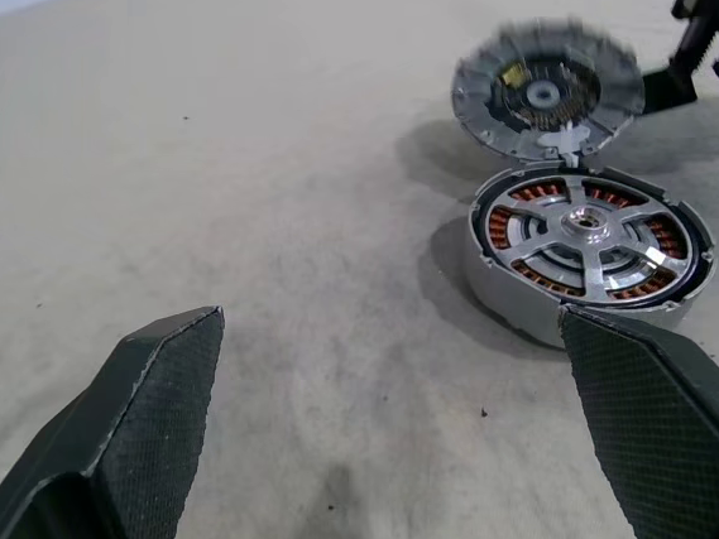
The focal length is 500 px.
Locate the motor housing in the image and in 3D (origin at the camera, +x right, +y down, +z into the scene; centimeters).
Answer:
[584, 265], at (8.2, -0.1, 18.4)

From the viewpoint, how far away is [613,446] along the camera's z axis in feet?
0.276

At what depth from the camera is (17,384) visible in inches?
7.62

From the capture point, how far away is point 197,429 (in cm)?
8.8

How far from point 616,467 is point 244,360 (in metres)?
0.145

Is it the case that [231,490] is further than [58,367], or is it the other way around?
[58,367]

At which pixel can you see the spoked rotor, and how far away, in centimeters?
(592,232), 19.2 centimeters

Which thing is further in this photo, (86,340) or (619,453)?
(86,340)

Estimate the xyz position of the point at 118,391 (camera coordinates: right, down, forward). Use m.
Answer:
(-0.032, 0.016, 0.066)

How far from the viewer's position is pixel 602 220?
19.8 centimetres

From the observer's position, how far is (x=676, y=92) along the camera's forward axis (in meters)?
0.241

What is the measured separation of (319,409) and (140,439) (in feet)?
0.392

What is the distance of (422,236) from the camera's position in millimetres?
242

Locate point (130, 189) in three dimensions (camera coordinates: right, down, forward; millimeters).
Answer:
(-132, -46, 289)

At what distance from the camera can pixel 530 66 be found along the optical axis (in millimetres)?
244

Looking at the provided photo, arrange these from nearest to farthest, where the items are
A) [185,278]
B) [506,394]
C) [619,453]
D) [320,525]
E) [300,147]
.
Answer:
1. [619,453]
2. [320,525]
3. [506,394]
4. [185,278]
5. [300,147]

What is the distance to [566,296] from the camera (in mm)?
176

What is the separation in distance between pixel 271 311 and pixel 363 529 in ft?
0.320

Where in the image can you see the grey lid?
[547, 87]

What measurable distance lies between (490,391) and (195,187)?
0.199 m
